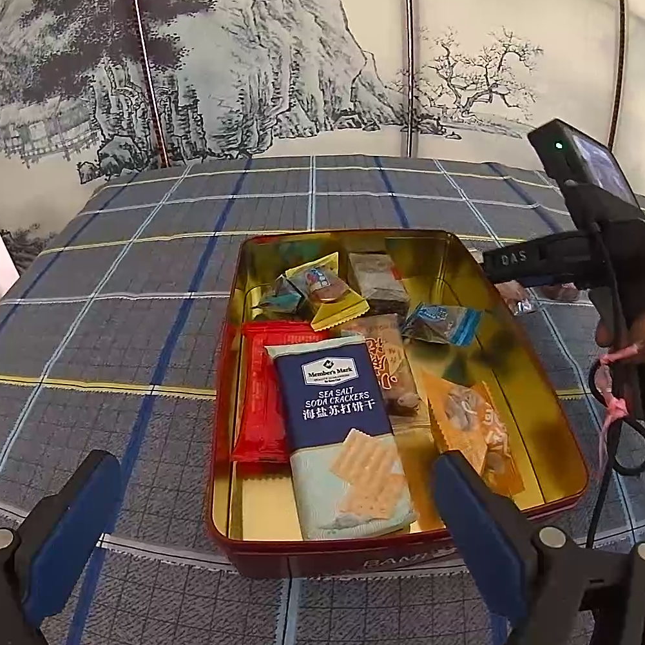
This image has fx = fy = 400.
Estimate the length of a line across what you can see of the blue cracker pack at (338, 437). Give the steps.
Actual size ≈ 5.4 cm
Endpoints: (289, 447), (390, 427)
Size in pixels = √((390 - 289)² + (447 - 427)²) = 103 px
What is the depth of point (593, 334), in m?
0.265
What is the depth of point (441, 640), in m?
0.134
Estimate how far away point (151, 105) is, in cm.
64.1
